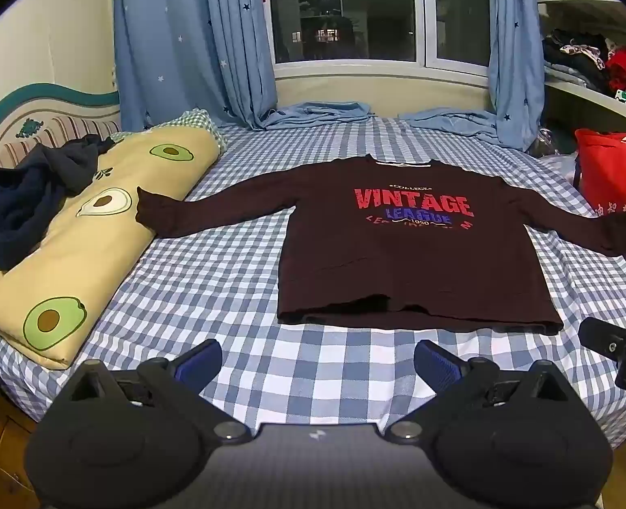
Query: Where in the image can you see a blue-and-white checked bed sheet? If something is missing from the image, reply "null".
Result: (x=218, y=272)
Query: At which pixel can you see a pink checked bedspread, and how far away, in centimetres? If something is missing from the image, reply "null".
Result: null
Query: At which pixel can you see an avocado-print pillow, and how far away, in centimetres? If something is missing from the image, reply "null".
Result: (x=87, y=231), 50 cm
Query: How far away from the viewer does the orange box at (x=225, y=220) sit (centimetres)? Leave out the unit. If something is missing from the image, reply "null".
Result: null
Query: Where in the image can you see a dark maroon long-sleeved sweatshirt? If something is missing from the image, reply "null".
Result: (x=404, y=267)
